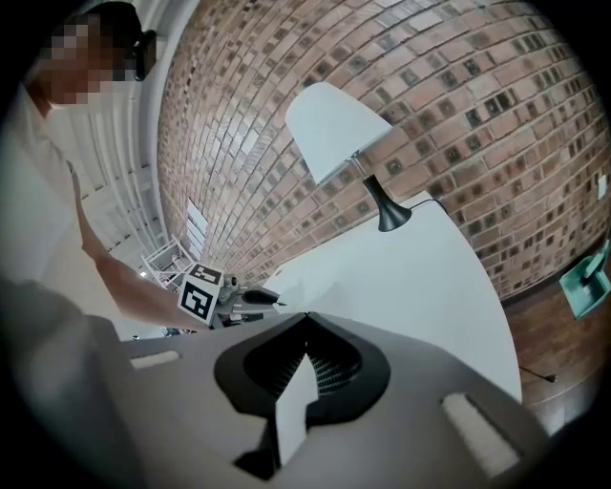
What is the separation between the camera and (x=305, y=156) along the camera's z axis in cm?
29.6

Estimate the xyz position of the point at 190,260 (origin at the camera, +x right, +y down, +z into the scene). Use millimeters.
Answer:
(-1831, 270, 1900)

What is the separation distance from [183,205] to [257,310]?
151.3 cm

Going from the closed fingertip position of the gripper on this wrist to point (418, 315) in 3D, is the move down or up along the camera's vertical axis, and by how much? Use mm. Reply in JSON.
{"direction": "down", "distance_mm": 32}

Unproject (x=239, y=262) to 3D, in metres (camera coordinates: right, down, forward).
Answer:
(-0.572, 0.161, 1.148)

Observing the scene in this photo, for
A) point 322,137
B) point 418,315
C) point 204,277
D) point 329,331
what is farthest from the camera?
point 322,137

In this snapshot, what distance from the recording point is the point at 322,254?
53.4cm

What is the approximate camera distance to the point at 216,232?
1.059 m

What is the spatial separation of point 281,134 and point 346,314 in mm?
576

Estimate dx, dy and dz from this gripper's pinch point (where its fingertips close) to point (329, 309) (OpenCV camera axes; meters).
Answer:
(0.051, 0.073, 0.149)

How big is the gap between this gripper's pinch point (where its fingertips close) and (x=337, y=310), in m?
0.163

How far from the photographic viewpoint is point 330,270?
1.252 ft

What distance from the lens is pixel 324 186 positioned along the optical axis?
0.490m

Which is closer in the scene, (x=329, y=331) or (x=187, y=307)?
(x=329, y=331)

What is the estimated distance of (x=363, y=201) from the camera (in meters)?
0.458

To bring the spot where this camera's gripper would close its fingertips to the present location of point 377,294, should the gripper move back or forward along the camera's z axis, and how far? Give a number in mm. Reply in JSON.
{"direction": "forward", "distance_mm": 100}

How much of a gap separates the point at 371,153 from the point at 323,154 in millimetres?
209

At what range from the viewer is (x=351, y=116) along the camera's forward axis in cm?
20.5

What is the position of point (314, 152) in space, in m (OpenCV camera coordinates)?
(0.017, -0.190, 0.271)

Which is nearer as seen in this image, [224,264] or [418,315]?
[418,315]

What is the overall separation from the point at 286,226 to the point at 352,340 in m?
0.637

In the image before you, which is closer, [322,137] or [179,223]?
[322,137]

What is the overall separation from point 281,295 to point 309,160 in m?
0.420

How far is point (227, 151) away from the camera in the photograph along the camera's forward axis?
1.887 ft

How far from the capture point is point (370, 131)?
20.7cm

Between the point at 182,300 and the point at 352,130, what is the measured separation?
40.5 cm

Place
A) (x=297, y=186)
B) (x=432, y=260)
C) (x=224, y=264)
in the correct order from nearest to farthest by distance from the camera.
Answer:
(x=432, y=260) < (x=297, y=186) < (x=224, y=264)
